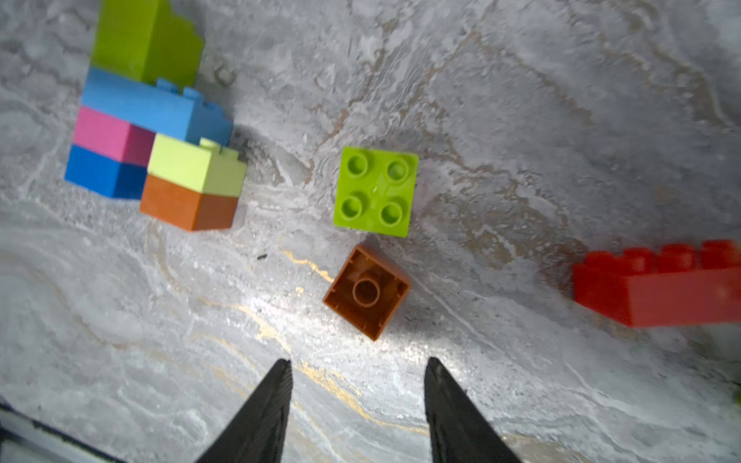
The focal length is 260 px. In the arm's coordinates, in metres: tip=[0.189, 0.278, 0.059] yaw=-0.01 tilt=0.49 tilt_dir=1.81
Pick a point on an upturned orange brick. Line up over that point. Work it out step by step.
Upturned orange brick: at (367, 292)
Spot straight below the gripper: (369, 341)
Gap right in the image ~ -0.002 m
Gap up in the image ~ 0.021 m
Image right, in the arm's axes = (cos(yaw), sin(yaw)) = (cos(-0.01), sin(-0.01)) = (1.000, -0.010)
Image up, in the arm's axes = (-sin(yaw), cos(yaw)) = (0.010, 1.000)
Move = gap right * image right + gap up * image up = -0.002 * (1.000, -0.010) + 0.021 * (0.010, 1.000) = (-0.002, 0.021) m
Target = tip + move = (0.189, 0.278) + (-0.002, 0.021) = (0.187, 0.299) m
Distance to move = sqrt((-0.002)**2 + 0.021**2) = 0.021 m
Lined up before moving (within 0.02 m)? 0.021 >= 0.02, so no
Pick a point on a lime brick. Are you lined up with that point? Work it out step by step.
Lime brick: at (374, 192)
Spot straight below the gripper: (369, 341)
Gap right in the image ~ 0.003 m
Gap up in the image ~ 0.064 m
Image right, in the arm's axes = (cos(yaw), sin(yaw)) = (cos(-0.01), sin(-0.01)) = (1.000, -0.010)
Image up, in the arm's axes = (-sin(yaw), cos(yaw)) = (0.010, 1.000)
Move = gap right * image right + gap up * image up = 0.003 * (1.000, -0.010) + 0.064 * (0.010, 1.000) = (0.004, 0.064) m
Target = tip + move = (0.189, 0.278) + (0.004, 0.064) = (0.193, 0.342) m
Distance to move = sqrt(0.004**2 + 0.064**2) = 0.064 m
Lined up (within 0.02 m)? 0.064 >= 0.02, so no
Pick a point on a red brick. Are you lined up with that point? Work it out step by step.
Red brick: at (657, 288)
Spot straight below the gripper: (369, 341)
Gap right in the image ~ 0.113 m
Gap up in the image ~ 0.030 m
Image right, in the arm's axes = (cos(yaw), sin(yaw)) = (cos(-0.01), sin(-0.01)) = (1.000, -0.010)
Image up, in the arm's axes = (-sin(yaw), cos(yaw)) = (0.010, 1.000)
Move = gap right * image right + gap up * image up = 0.113 * (1.000, -0.010) + 0.030 * (0.010, 1.000) = (0.113, 0.029) m
Target = tip + move = (0.189, 0.278) + (0.113, 0.029) = (0.302, 0.307) m
Distance to move = sqrt(0.113**2 + 0.029**2) = 0.117 m
Lined up (within 0.02 m)? 0.117 >= 0.02, so no
